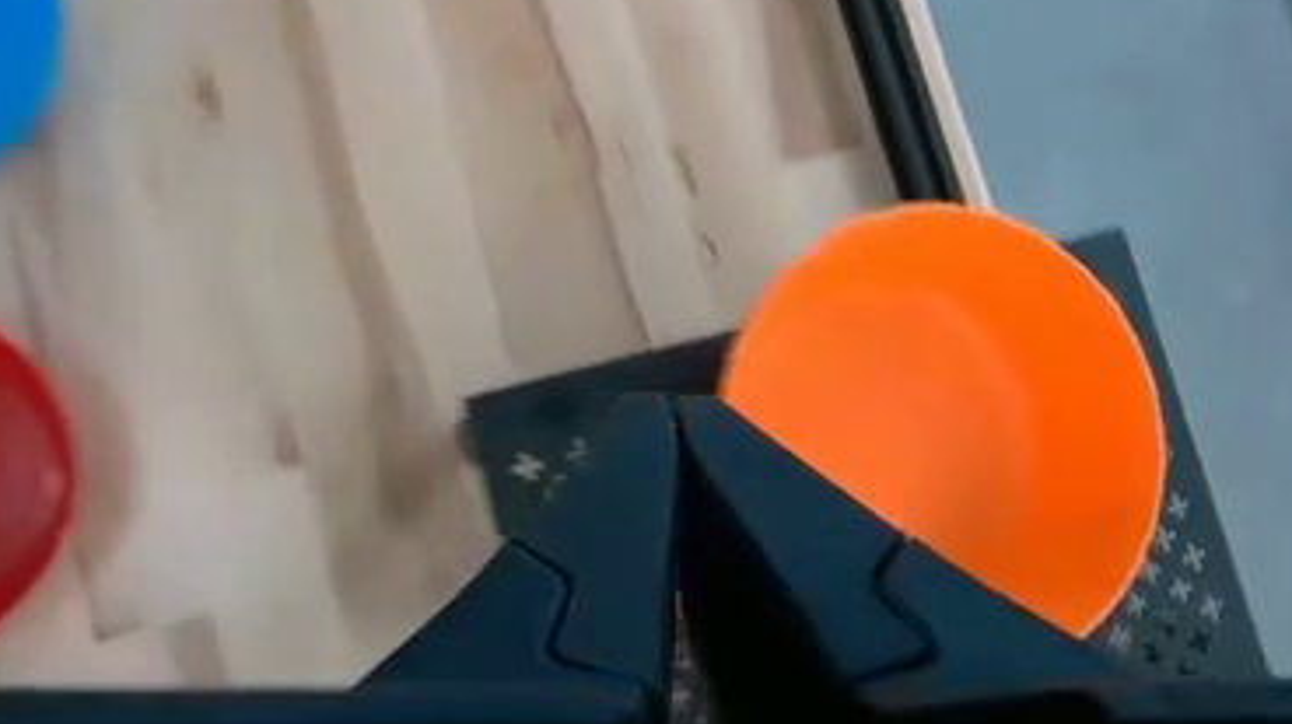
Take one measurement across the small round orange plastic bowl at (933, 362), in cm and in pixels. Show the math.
Physical size ≈ 11.1 cm
Opposite edges: (796, 265), (1157, 505)
Apparent size = sqrt((1157 - 796)^2 + (505 - 265)^2) = 433 px
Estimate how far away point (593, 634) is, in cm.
6.2
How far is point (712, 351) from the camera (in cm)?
33.4
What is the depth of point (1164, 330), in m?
1.431
